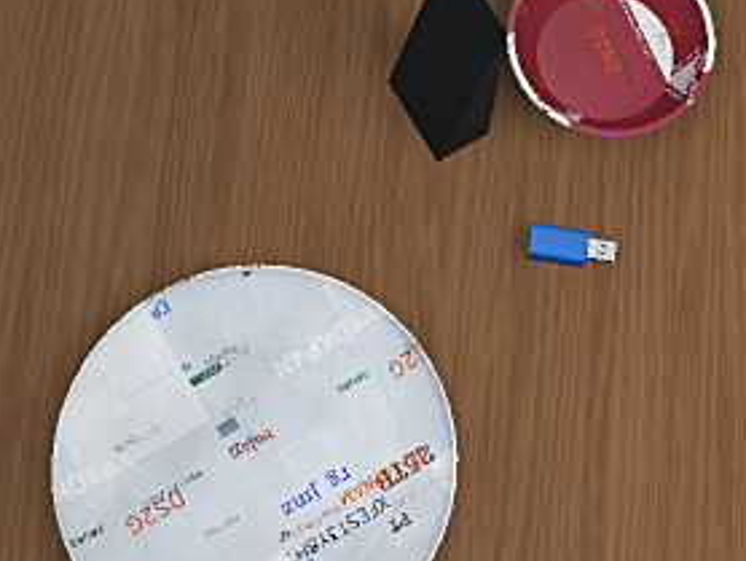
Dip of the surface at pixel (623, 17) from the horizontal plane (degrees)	0
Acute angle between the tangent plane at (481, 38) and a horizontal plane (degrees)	78
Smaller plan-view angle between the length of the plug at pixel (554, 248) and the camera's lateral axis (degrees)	9
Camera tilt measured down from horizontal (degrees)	76
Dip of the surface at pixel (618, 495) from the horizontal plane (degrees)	0
